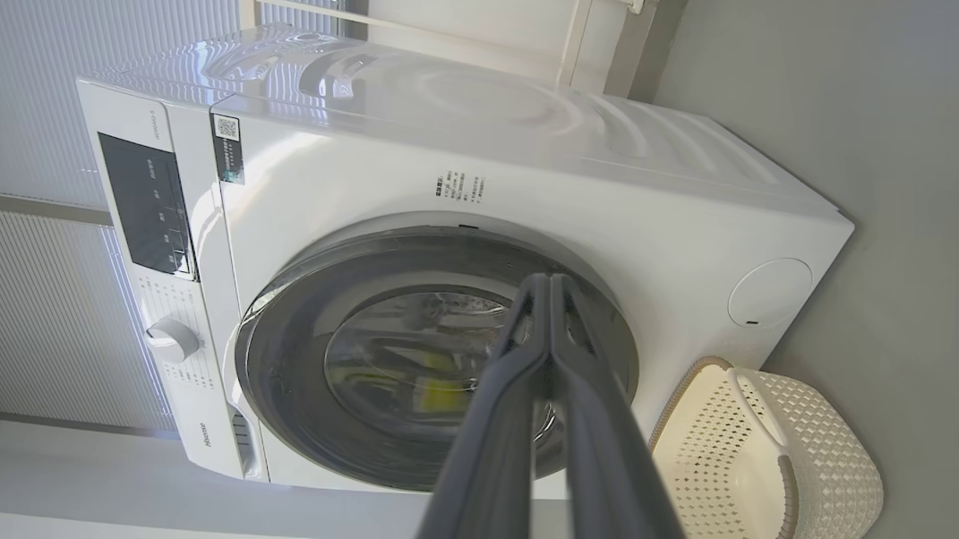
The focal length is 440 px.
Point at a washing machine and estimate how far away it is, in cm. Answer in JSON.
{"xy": [351, 179], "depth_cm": 39.7}
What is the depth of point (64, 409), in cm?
155.8
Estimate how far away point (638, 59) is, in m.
1.040
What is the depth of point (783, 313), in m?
0.519
